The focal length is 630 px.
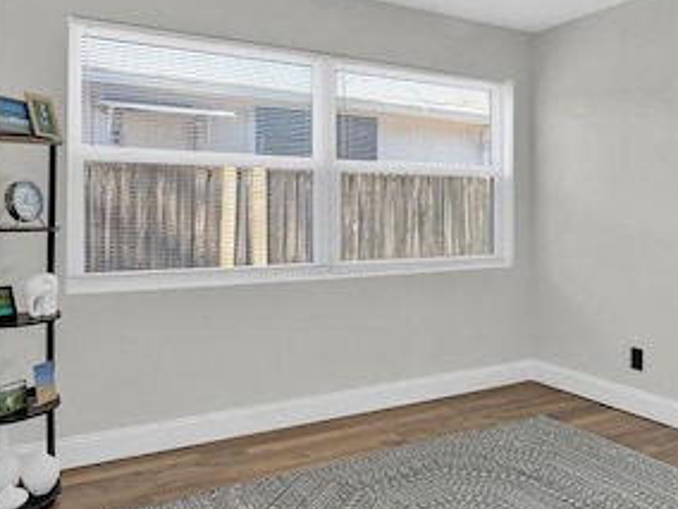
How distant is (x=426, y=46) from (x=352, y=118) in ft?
2.36

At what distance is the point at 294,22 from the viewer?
138 inches

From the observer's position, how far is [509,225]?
4.32 metres

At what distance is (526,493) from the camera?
2691 mm

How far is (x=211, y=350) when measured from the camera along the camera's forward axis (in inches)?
134

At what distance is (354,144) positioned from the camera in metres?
3.80

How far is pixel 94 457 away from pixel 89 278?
840 millimetres

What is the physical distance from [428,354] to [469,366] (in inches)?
13.8

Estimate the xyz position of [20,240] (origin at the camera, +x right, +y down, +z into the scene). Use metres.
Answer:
(-1.40, -0.08, 2.97)

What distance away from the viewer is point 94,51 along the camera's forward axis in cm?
316

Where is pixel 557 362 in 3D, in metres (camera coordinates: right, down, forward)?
(1.52, 0.73, 4.24)

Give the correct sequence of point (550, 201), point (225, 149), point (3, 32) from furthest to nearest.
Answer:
point (550, 201) > point (225, 149) > point (3, 32)

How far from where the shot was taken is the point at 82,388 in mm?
3150

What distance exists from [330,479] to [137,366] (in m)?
1.11

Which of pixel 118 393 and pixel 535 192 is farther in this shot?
pixel 535 192

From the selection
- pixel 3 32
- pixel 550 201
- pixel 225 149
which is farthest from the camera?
pixel 550 201

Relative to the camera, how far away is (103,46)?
3.18 metres

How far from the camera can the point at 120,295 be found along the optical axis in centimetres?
320

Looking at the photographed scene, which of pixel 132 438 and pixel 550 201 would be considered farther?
pixel 550 201

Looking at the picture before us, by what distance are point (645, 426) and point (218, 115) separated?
2.92m

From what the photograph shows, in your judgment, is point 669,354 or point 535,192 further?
point 535,192

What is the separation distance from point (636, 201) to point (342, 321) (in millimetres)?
1910

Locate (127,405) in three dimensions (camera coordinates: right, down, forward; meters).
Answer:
(-1.00, 0.72, 3.23)
